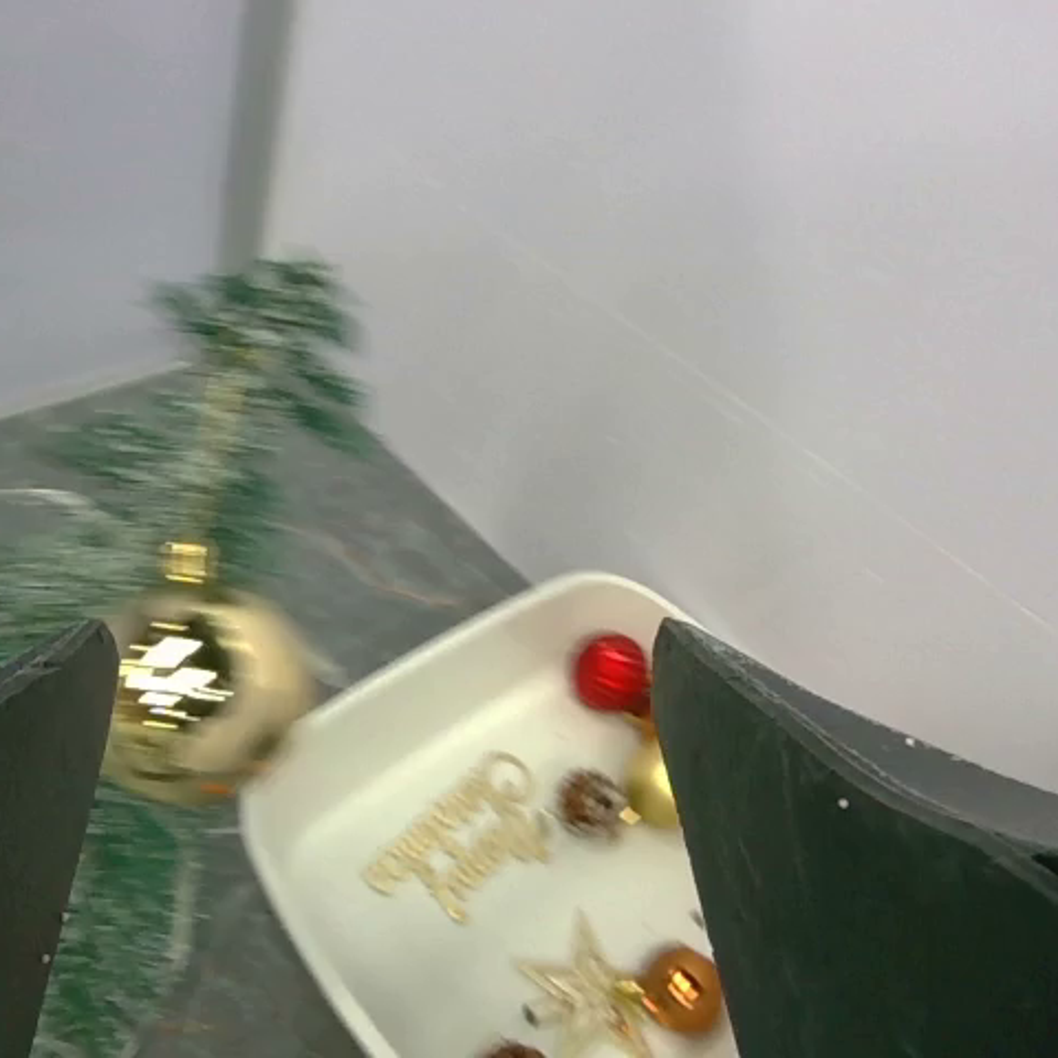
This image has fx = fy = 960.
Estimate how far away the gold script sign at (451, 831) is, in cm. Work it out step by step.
Actual span ≈ 5.7 cm
Edge pixels: (428, 805), (490, 876)
Span in the image = sqrt((490 - 428)^2 + (876 - 805)^2) = 94 px
Depth = focal length * actual span / span in the image = 960 * 5.7 / 94 = 58.2 cm
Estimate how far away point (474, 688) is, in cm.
65.2
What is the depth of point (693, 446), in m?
0.622
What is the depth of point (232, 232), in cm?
88.2
